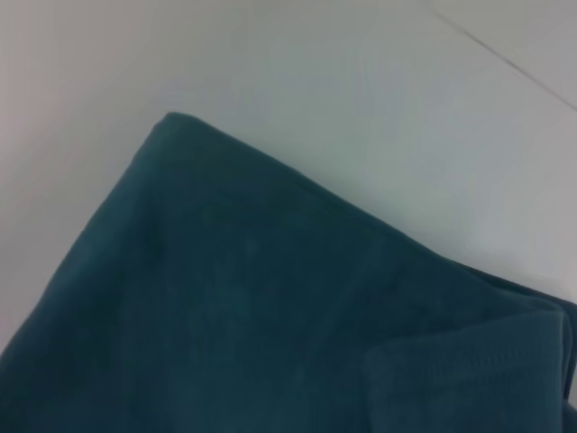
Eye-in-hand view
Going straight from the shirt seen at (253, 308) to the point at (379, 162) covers 4.9 inches.
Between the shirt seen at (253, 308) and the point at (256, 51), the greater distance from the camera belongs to the point at (256, 51).
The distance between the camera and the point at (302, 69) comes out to 13.0 inches.
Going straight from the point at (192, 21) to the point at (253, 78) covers 2.2 inches.
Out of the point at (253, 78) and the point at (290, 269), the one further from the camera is the point at (253, 78).
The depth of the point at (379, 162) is 12.2 inches.
